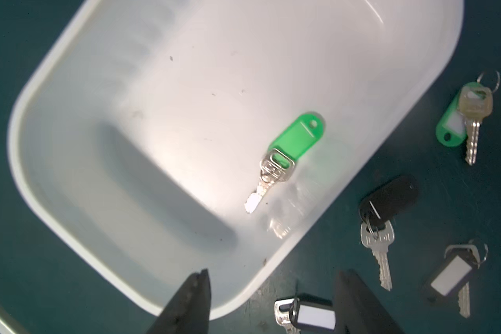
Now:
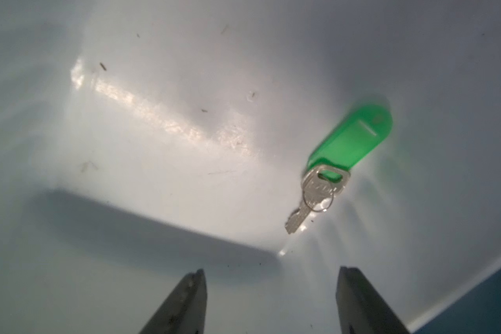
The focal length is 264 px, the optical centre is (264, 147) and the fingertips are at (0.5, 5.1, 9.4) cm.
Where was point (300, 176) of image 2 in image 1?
[262, 158]
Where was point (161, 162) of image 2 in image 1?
[181, 123]
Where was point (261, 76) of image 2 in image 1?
[246, 82]
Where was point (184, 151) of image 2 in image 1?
[195, 119]
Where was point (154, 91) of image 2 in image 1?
[188, 78]
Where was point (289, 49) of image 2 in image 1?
[264, 71]
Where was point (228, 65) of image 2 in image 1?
[231, 73]
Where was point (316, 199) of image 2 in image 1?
[270, 178]
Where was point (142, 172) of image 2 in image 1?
[168, 127]
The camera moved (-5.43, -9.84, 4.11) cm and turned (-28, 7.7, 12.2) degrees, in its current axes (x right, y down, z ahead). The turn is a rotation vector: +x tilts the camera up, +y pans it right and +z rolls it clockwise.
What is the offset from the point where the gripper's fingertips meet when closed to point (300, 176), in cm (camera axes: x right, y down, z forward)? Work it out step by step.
Match in image 1: (262, 158)
Lens distortion: small
Corrected for the turn = (262, 158) rotated by (28, -7.7, -12.2) degrees = (211, 25)
Parallax in y = 25 - 176 = -151 px
Pixels from centre = 25 - 147 = -122 px
Depth = (focal length * move down - pixels from centre * move ahead) / parallax = (264 * (-9.84) - (-122) * 4.11) / (-151) = (-2597.76 - (-501.42)) / (-151) = -2096.34 / (-151) = 13.9 cm
Right of the camera = (x - centre x) * depth / focal length = (300 - 264) * 13.9 / 264 = 1.9 cm
Down from the camera = (y - centre y) * depth / focal length = (176 - 147) * 13.9 / 264 = 1.5 cm
Offset = (right, down, depth) - fingertips = (1.9, 1.5, 13.9) - (0.5, 5.1, 9.4) = (1.4, -3.6, 4.5) cm
Between the fingers? no
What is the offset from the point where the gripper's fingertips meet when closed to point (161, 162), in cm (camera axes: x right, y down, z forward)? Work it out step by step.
Match in image 1: (181, 123)
Lens distortion: small
Corrected for the turn = (181, 123) rotated by (28, -7.7, -12.2) degrees = (101, -2)
Parallax in y = -2 - 162 = -164 px
Pixels from centre = -2 - 147 = -149 px
Depth = (focal length * move down - pixels from centre * move ahead) / parallax = (264 * (-9.84) - (-149) * 4.11) / (-164) = (-2597.76 - (-612.39)) / (-164) = -1985.37 / (-164) = 12.1 cm
Right of the camera = (x - centre x) * depth / focal length = (161 - 264) * 12.1 / 264 = -4.7 cm
Down from the camera = (y - centre y) * depth / focal length = (162 - 147) * 12.1 / 264 = 0.7 cm
Offset = (right, down, depth) - fingertips = (-4.7, 0.7, 12.1) - (0.5, 5.1, 9.4) = (-5.2, -4.4, 2.7) cm
Between the fingers? no
